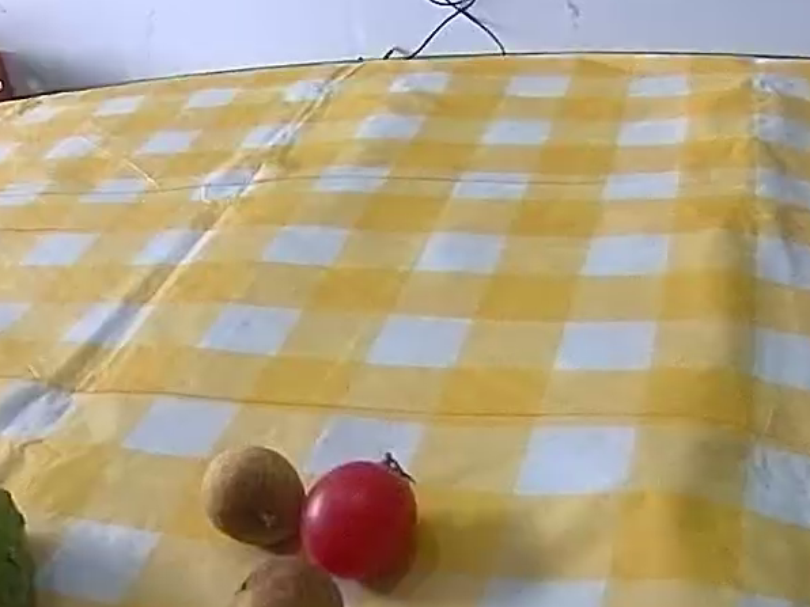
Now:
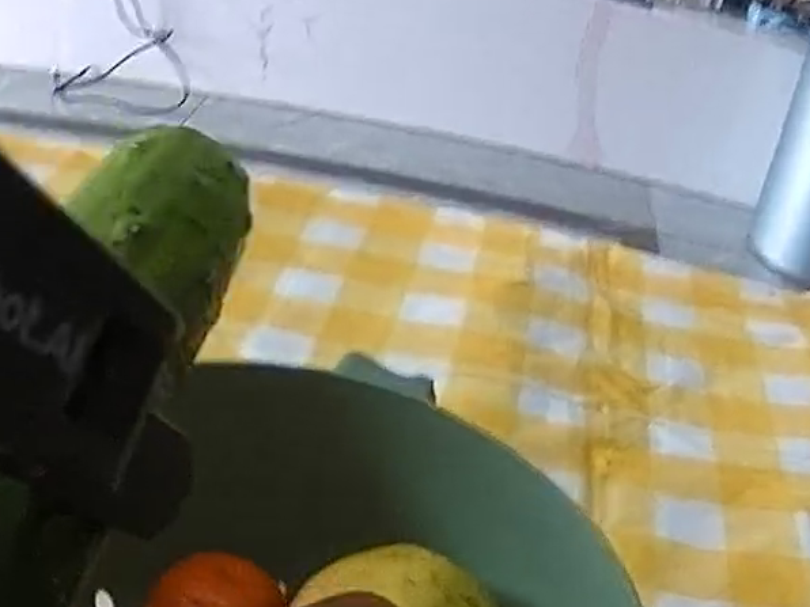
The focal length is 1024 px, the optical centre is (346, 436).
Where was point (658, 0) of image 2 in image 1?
out of view
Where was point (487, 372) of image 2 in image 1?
out of view
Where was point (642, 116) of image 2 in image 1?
out of view
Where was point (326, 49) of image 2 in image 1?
out of view
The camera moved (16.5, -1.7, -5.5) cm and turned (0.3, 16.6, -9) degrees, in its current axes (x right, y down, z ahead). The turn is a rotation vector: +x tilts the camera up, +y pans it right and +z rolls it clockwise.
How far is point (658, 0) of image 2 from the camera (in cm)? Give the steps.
Match in image 1: out of view, so can't triangulate
Depth ≈ 157.2 cm
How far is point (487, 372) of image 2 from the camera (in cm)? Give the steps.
Match in image 1: out of view, so can't triangulate
Depth ≈ 45.2 cm
